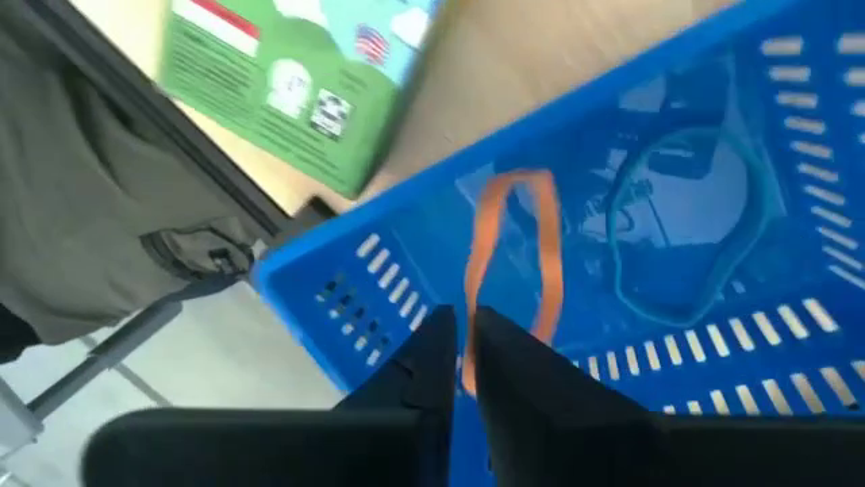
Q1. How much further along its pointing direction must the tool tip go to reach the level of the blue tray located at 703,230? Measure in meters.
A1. 0.040 meters

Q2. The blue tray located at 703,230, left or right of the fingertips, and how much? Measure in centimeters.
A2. right by 8.0 centimeters

